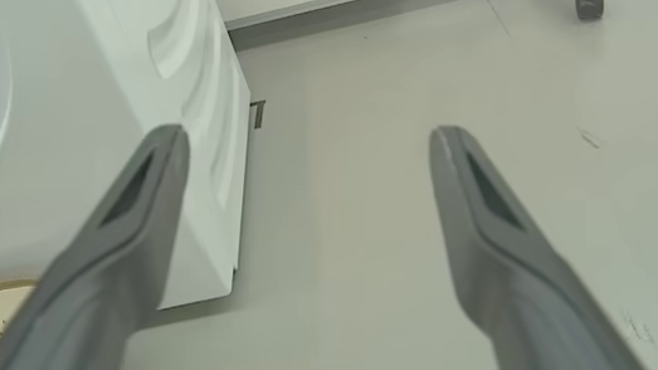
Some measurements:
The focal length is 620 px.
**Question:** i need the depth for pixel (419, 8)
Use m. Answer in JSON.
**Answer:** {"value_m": 1.236}

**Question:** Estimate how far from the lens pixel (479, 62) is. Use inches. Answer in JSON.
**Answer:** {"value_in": 40.8}

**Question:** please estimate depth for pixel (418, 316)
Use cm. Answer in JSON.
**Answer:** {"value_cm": 68.9}

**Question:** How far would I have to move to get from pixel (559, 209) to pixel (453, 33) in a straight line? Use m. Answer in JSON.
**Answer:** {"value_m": 0.478}

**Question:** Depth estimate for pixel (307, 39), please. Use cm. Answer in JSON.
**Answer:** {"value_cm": 123.8}

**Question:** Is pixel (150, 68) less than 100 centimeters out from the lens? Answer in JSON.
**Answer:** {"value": true}

